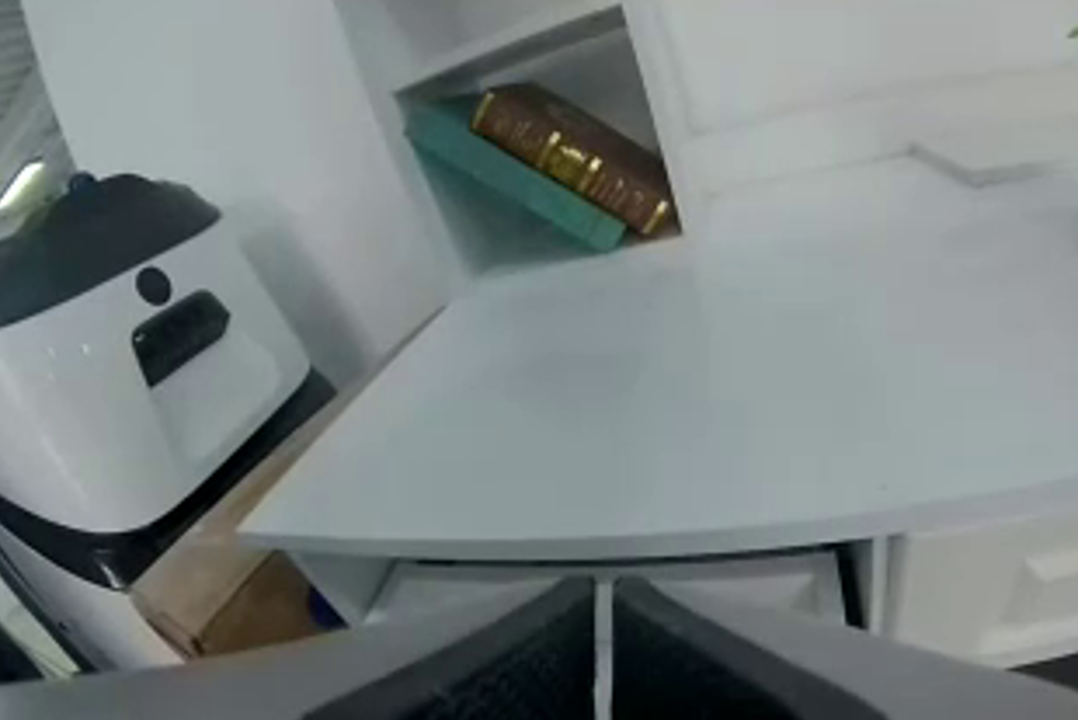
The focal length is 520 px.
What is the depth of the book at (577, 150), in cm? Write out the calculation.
True span ≈ 21.8 cm
Opposite edges: (487, 94), (672, 210)
Span in the image = √((672 − 487)² + (210 − 94)²) = 218 px
Depth = focal length × true span / span in the image = 520 × 21.8 / 218 = 52.0 cm
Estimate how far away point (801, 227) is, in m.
0.47
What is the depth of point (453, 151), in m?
0.51
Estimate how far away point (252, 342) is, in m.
0.71
